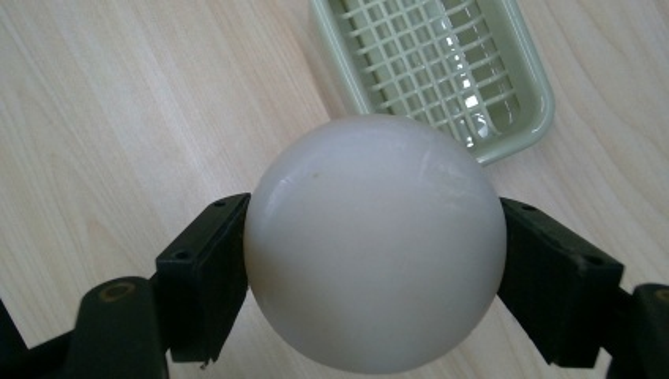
Input: Point to a green tray.
Output: column 441, row 71
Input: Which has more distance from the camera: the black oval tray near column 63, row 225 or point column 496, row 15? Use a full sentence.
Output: I'd need a view that shows the black oval tray, and this one doesn't.
Input: Does this frame include the white ball? Answer yes or no.
Output: yes
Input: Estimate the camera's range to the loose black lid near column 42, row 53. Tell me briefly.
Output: This photo doesn't show any loose black lid.
